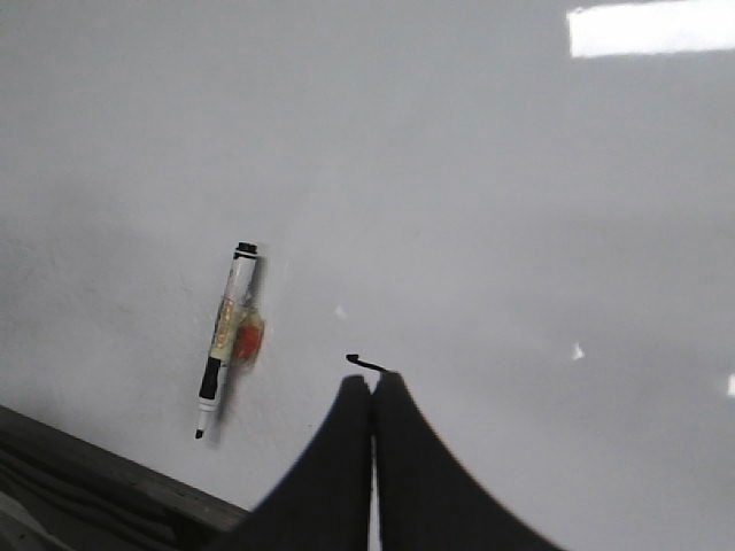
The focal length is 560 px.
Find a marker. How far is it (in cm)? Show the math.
Position in the image: (236, 297)
Edges: (201, 436), (249, 244)
Span in pixels = sqrt((249 - 201)^2 + (436 - 244)^2) = 198 px
Physical span: about 13.5 cm
Depth = focal length * physical span / span in pixels = 560 * 13.5 / 198 = 38.2 cm
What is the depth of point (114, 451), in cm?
45.0
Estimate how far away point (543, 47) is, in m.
0.32
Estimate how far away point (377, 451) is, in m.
0.09
